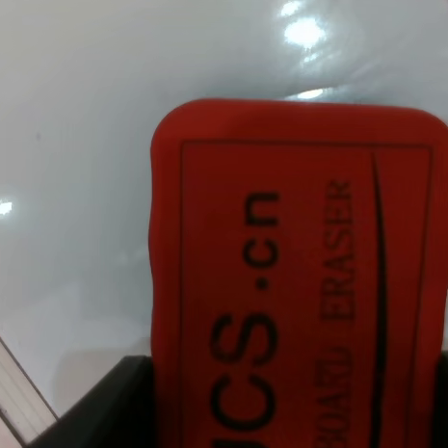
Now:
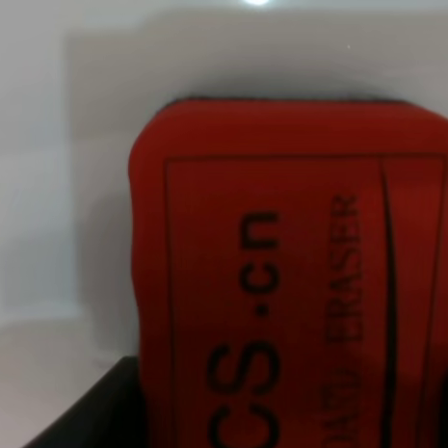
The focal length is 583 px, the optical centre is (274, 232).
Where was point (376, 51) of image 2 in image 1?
out of view
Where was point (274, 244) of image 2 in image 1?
moved
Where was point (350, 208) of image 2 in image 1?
moved
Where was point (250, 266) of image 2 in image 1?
moved
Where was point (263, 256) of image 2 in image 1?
moved
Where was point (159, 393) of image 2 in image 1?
moved
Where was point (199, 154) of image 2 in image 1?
moved
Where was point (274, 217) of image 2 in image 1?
moved
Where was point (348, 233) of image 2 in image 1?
moved
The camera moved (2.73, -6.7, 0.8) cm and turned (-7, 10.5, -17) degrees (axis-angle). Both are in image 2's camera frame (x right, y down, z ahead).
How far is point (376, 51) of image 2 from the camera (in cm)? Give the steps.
Match in image 1: out of view, so can't triangulate
Depth ≈ 9.8 cm
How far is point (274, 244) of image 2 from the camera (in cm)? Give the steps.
Match in image 1: it moved, so can't triangulate
Depth ≈ 10.0 cm
